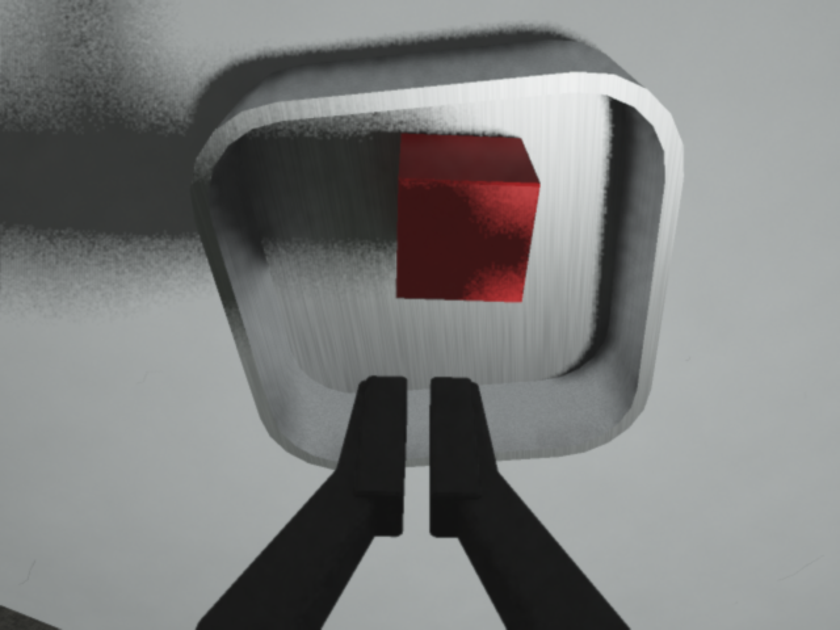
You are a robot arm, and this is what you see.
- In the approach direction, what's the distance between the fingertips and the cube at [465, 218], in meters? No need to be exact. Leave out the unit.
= 0.06
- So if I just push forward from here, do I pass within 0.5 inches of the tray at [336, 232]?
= no
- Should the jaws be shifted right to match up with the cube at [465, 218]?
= yes
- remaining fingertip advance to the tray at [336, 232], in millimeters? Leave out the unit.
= 97
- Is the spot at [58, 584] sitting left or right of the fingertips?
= left
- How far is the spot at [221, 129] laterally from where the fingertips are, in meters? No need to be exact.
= left 0.05
